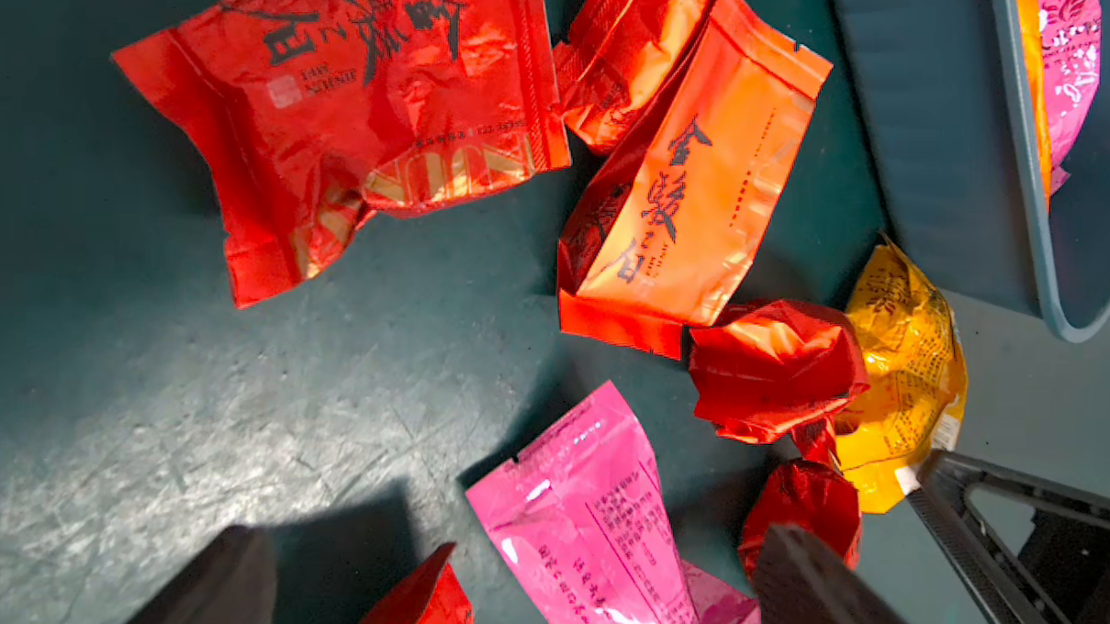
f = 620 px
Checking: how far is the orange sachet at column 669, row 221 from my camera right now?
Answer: Roughly 17.3 cm.
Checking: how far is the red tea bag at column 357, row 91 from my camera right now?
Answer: Roughly 12.5 cm.
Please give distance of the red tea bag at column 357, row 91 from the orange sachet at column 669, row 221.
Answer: Roughly 9.2 cm.
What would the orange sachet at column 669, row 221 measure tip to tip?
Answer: Roughly 10.0 cm.
